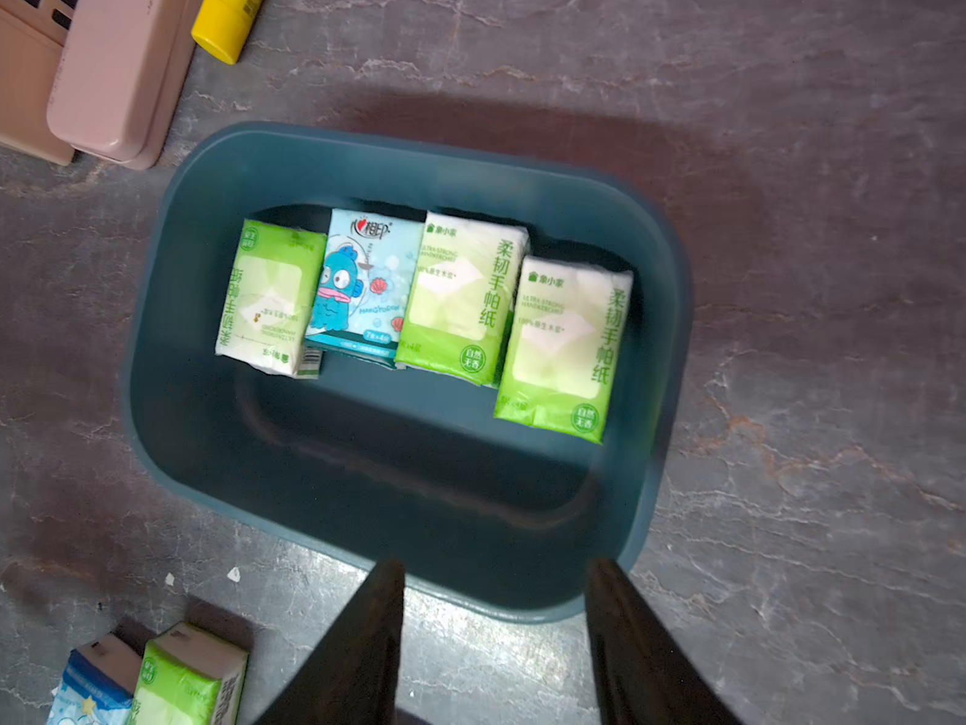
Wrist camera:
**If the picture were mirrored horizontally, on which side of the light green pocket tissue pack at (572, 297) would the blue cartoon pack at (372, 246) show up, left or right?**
right

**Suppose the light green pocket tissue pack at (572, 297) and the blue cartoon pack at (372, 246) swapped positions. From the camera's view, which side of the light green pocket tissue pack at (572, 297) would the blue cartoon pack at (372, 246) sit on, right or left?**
right

